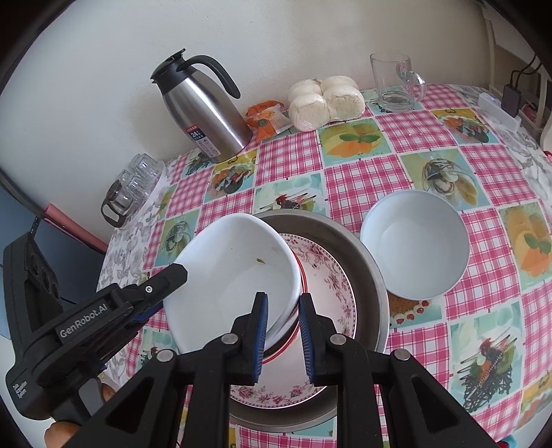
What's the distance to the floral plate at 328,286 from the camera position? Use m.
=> 0.202 m
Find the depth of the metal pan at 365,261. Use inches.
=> 6.9 in
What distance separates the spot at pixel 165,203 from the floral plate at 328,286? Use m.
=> 0.469 m
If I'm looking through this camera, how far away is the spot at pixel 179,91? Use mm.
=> 303 mm
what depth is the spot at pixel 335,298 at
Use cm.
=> 19.2 cm
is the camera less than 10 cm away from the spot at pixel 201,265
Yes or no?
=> no
